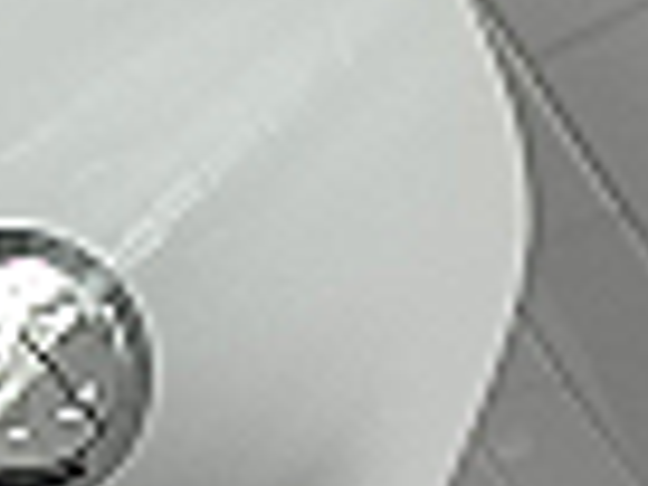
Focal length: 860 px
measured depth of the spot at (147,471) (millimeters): 187
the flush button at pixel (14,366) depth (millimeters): 176
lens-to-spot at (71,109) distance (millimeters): 201
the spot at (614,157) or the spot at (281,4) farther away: spot at (614,157)
